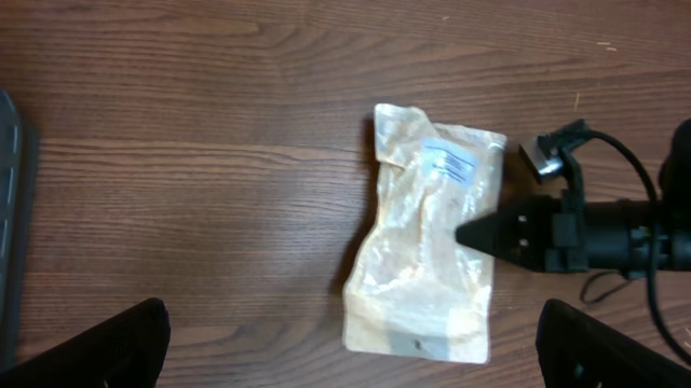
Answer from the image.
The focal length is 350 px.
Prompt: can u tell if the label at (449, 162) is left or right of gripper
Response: right

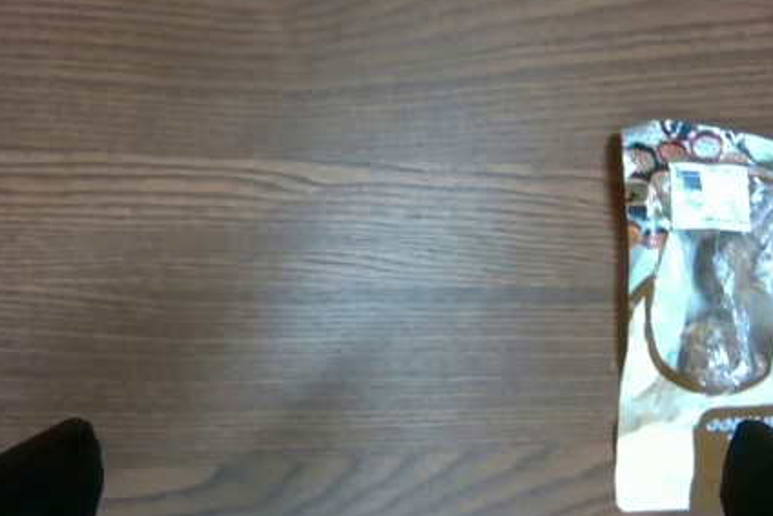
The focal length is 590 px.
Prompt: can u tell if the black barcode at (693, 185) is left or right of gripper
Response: right

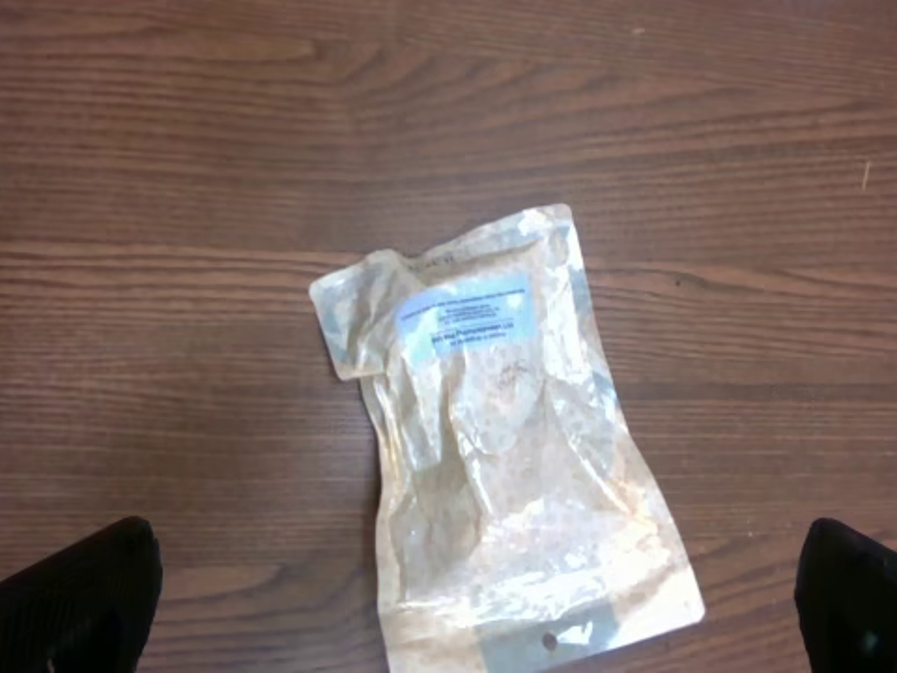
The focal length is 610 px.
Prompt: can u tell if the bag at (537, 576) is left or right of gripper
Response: right

